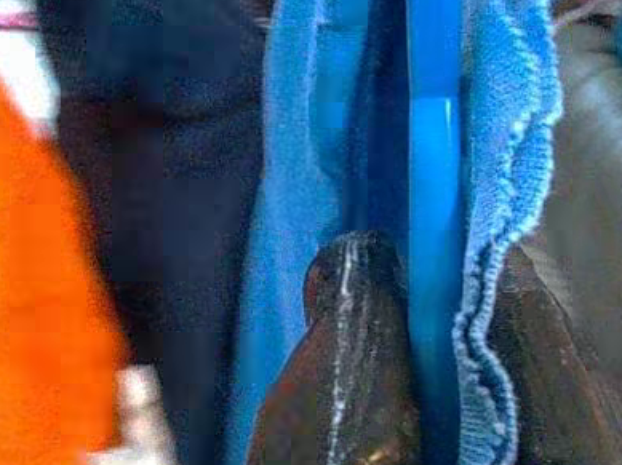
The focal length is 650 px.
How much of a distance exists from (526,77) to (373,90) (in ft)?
0.129

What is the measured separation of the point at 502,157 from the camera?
0.216ft

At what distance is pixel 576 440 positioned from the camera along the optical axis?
56mm

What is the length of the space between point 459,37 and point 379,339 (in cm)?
3.7

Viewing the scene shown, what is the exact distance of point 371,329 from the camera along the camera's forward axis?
0.067 m

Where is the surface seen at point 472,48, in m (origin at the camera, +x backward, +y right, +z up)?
(-0.075, 0.019, 0.022)

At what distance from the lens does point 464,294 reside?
0.218 feet

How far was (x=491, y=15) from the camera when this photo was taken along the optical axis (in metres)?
0.076

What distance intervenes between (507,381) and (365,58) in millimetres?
61

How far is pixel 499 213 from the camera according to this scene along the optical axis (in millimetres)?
64

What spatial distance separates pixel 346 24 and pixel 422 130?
0.121 feet

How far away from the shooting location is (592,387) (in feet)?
0.196

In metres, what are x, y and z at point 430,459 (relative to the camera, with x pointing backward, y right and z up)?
(-0.066, 0.013, -0.024)

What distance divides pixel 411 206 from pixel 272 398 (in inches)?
1.01

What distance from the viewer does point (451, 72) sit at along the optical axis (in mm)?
74

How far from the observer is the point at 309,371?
0.065m

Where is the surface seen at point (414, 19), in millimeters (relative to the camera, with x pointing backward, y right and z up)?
(-77, 13, 25)
